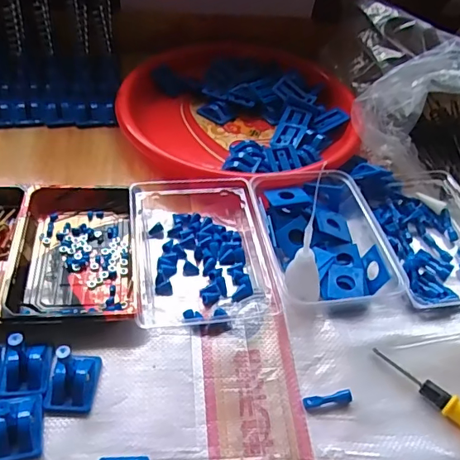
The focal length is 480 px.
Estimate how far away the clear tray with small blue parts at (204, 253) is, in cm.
45.9
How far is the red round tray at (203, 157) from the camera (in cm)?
62.7
